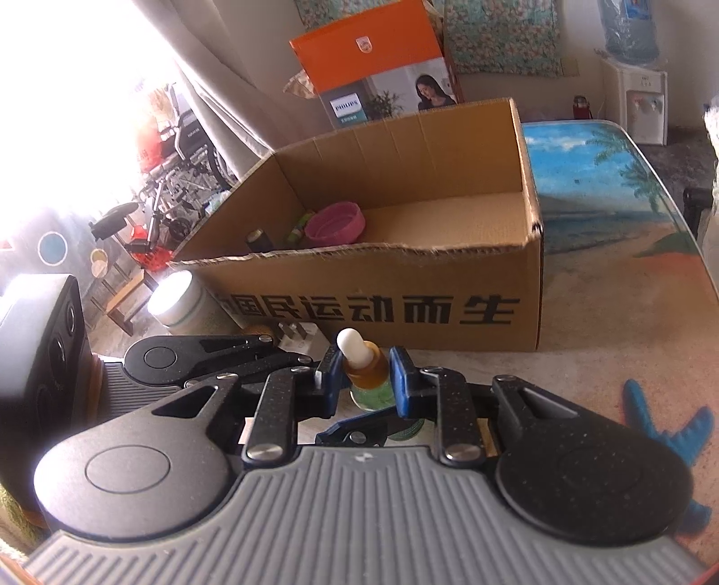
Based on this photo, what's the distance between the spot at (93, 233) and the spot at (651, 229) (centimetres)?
223.1 cm

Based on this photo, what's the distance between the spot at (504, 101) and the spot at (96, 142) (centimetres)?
254.4 cm

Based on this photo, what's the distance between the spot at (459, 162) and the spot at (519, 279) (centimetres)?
23.2 cm

